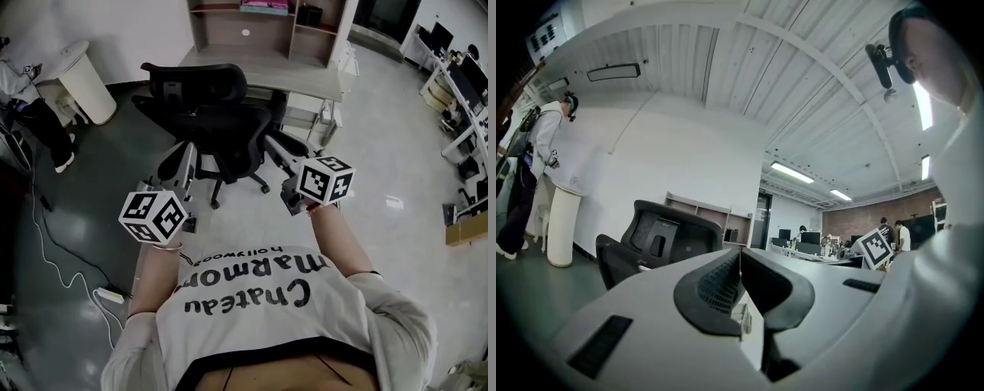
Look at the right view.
Checking: how far is the surface at (651,154) from my camera right now? Round it.
1.1 metres
Please report the distance between the lens and the surface at (673,182). Round it.
1.2 metres
Depth to the surface at (737,116), please. Round it.
1.7 metres
What depth would a depth sensor at the camera report for the surface at (673,154)? Round it.
1.2 metres
How much distance separates the camera from the surface at (648,108)? Round it.
1.2 metres
